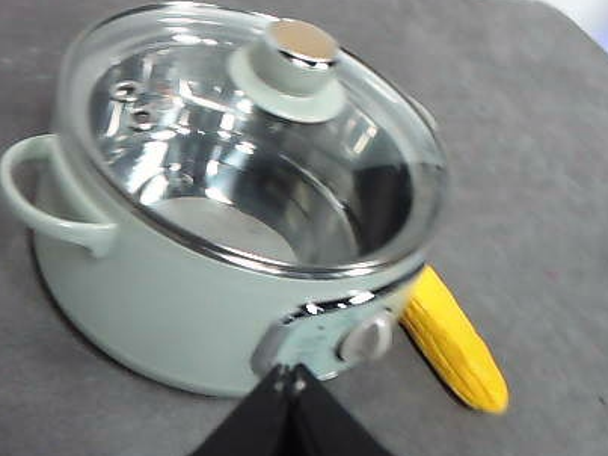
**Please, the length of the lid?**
23.8cm

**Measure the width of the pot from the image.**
22.1cm

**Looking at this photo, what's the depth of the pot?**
52.3cm

